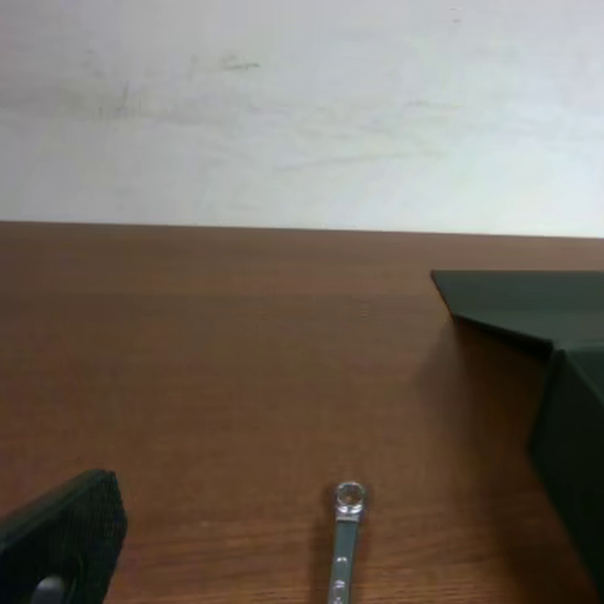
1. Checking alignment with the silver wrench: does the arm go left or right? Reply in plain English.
Relative to the gripper, the silver wrench is on the left.
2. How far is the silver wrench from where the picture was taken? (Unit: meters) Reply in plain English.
Measured from the camera, the silver wrench is 0.305 m away.
